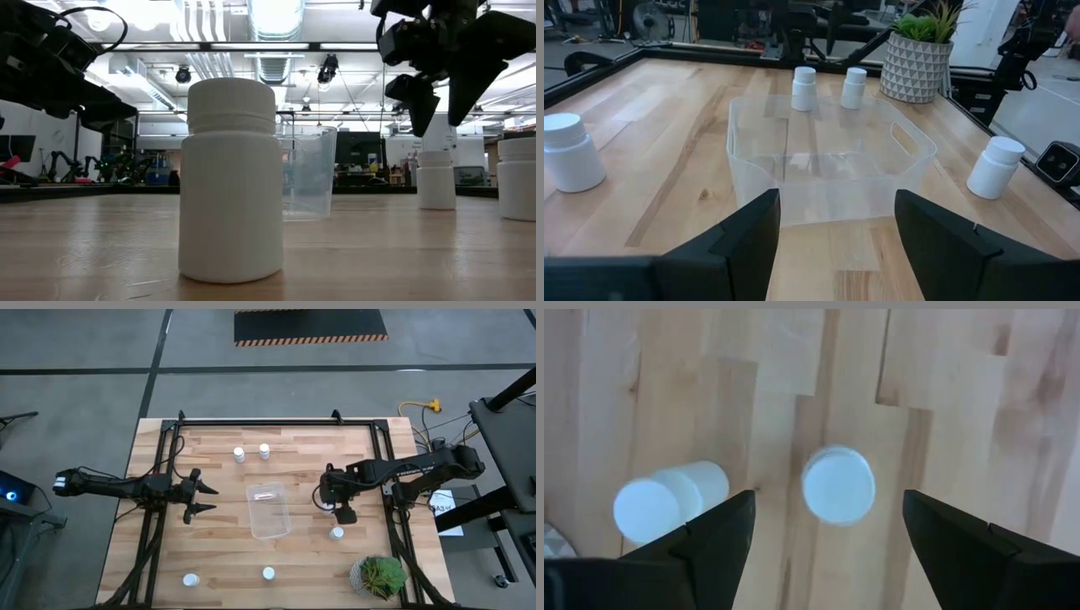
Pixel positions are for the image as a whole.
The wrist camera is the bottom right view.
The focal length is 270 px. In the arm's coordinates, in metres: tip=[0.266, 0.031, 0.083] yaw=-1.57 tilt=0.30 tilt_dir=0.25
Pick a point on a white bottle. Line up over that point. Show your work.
White bottle: pixel (669, 501)
Where the gripper would land: (835, 494)
Gap right in the picture ≈ -0.083 m
Gap up in the picture ≈ -0.005 m
Picture right, in the arm's axes = (cos(yaw), sin(yaw)) = (cos(-1.57), sin(-1.57)) = (0.001, -1.000)
Picture up, in the arm's axes = (-sin(yaw), cos(yaw)) = (1.000, 0.001)
Move = gap right * picture right + gap up * picture up = -0.083 * (0.001, -1.000) + (-0.005) * (1.000, 0.001) = (-0.005, 0.083) m
Target = tip + move = (0.266, 0.031) + (-0.005, 0.083) = (0.261, 0.114) m
Length of the move = sqrt((-0.005)^2 + 0.083^2) = 0.083 m
Lined up before moving (within 0.02 m)? 0.083 >= 0.02, so no
